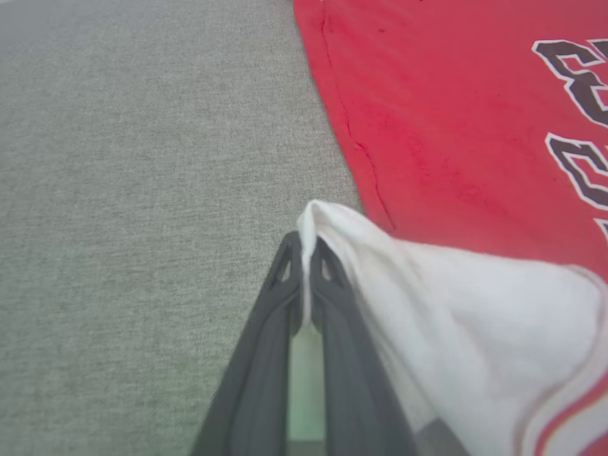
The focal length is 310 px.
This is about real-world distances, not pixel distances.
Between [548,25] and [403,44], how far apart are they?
0.379 ft

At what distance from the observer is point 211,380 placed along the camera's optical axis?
4.41 inches

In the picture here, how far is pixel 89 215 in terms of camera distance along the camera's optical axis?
14.4 centimetres

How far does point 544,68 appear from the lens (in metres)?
0.18

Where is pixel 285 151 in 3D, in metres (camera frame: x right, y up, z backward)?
(-0.009, 0.039, -0.155)

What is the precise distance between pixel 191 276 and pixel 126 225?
4.1 cm

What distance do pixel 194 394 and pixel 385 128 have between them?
0.14m

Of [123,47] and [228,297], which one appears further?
[123,47]

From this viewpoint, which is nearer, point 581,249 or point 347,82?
point 581,249

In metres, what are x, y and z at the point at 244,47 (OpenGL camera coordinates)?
(-0.039, 0.120, -0.202)

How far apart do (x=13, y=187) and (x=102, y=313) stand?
90mm

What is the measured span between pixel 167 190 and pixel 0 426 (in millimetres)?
105

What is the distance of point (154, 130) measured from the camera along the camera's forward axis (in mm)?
167

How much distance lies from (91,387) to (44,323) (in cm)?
3.3

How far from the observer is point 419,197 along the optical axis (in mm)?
137

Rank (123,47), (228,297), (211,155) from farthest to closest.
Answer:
(123,47) > (211,155) > (228,297)

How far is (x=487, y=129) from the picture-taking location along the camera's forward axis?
0.15 m

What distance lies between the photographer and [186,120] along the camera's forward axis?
16.9 centimetres

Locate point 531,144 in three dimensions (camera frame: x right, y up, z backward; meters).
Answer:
(0.117, 0.043, -0.149)

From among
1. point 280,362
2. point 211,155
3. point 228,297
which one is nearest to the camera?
point 280,362

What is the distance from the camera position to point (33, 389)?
0.11 meters

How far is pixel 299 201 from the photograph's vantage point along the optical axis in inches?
5.55
